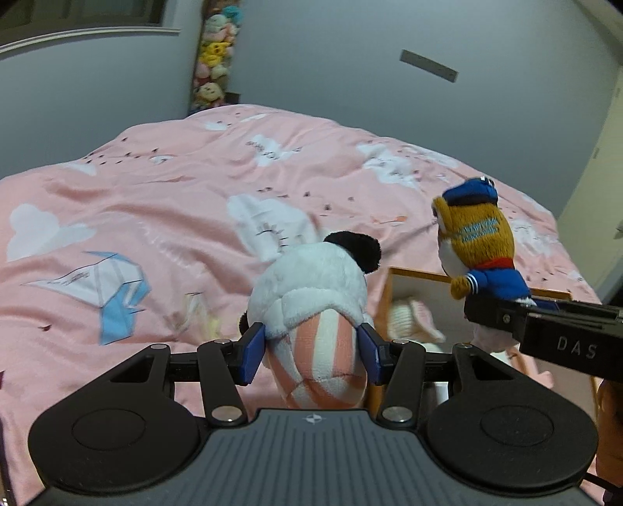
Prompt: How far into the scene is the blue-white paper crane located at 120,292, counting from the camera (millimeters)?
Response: 237 millimeters.

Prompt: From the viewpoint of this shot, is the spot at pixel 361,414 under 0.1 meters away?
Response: yes

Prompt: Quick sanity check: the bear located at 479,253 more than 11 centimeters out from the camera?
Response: yes

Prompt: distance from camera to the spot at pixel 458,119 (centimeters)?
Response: Close to 178.0 centimeters.

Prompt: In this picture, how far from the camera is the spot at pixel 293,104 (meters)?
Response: The depth is 1.948 meters.

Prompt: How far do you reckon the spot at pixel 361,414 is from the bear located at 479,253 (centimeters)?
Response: 15.1 centimeters

